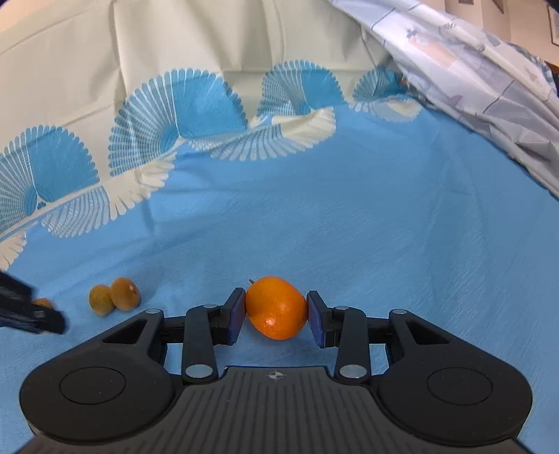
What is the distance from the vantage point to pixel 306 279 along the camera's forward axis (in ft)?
0.592

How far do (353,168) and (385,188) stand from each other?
59mm

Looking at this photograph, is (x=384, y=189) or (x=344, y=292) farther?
(x=384, y=189)

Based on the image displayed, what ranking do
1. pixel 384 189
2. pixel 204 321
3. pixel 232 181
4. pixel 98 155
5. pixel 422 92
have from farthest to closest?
pixel 422 92
pixel 98 155
pixel 232 181
pixel 384 189
pixel 204 321

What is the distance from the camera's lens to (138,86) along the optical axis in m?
0.352

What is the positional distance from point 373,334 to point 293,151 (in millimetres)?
316

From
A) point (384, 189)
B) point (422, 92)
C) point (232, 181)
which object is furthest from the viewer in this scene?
point (422, 92)

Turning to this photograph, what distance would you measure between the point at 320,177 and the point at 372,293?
168mm

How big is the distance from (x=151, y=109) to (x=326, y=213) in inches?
13.97

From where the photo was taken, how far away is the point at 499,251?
0.168m

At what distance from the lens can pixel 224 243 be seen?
22.0 cm

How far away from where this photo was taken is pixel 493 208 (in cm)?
21.5

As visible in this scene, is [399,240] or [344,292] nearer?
[344,292]

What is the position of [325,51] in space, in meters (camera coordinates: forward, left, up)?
(0.500, -0.114, 0.434)

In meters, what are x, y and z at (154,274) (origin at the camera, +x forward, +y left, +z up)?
(0.201, 0.103, -0.033)

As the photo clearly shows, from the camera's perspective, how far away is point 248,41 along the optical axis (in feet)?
1.323

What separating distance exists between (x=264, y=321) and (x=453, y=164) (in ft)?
1.047

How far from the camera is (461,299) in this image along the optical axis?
14.6cm

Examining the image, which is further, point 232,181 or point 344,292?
point 232,181

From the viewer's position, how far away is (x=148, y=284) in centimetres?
19.3

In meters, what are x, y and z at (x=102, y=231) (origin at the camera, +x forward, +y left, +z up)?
(0.265, 0.210, 0.004)

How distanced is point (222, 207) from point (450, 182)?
0.862 feet

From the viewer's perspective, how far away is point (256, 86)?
43.6cm
